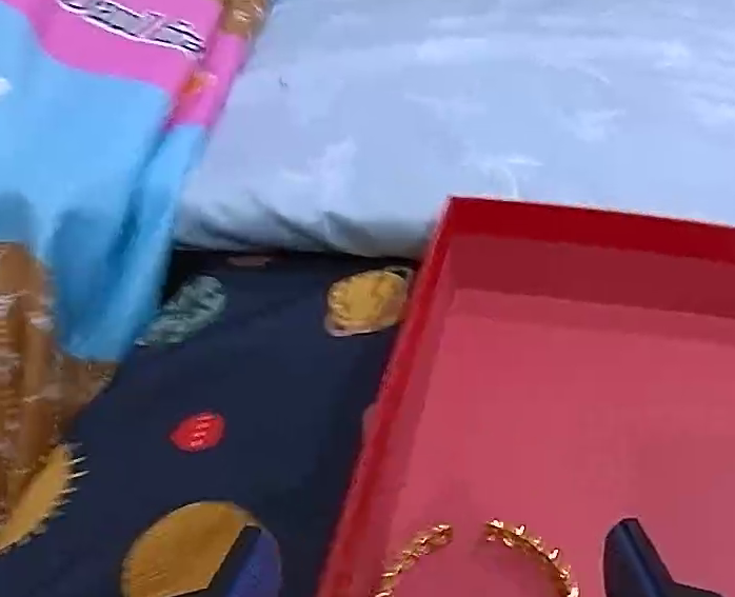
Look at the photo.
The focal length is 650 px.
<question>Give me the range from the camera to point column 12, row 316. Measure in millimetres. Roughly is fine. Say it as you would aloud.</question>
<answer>Two hundred fifty-nine millimetres</answer>
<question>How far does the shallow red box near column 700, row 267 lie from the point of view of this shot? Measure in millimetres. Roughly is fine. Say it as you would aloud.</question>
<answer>Two hundred forty-eight millimetres</answer>
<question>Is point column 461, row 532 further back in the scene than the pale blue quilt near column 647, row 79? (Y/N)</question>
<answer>N</answer>
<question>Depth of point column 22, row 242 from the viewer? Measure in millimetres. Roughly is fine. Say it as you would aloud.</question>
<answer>Two hundred sixty-eight millimetres</answer>
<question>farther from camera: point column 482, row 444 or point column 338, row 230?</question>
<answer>Point column 338, row 230</answer>
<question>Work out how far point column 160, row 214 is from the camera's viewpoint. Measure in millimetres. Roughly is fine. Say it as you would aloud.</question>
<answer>Three hundred twelve millimetres</answer>
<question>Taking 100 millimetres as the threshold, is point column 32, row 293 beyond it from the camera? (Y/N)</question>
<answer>Y</answer>
